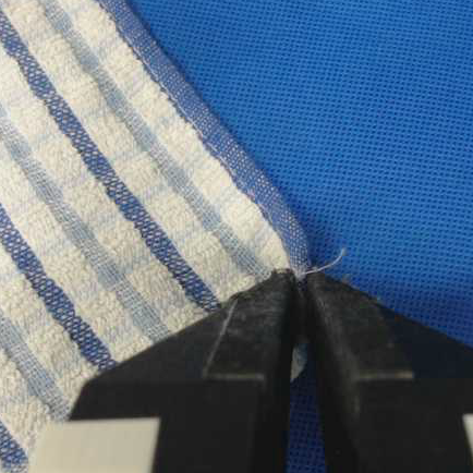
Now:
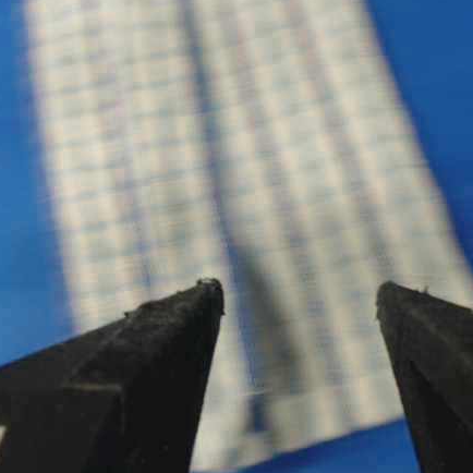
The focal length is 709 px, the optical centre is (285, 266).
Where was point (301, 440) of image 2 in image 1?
out of view
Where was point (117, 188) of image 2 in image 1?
out of view
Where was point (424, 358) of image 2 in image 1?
on the gripper
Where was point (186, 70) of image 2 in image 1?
out of view
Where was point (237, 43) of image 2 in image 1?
out of view
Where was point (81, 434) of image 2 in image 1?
on the gripper
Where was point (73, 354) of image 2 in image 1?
on the gripper
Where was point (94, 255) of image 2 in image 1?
out of view
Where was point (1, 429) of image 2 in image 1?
on the gripper
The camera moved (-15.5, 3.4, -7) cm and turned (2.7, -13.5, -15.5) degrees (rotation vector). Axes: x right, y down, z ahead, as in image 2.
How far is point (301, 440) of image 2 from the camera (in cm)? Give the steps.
Same point in image 1: out of view, so can't triangulate
Depth by eye ≈ 24.5 cm
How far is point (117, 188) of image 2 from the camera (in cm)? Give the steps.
Same point in image 1: out of view, so can't triangulate
Depth by eye ≈ 27.8 cm
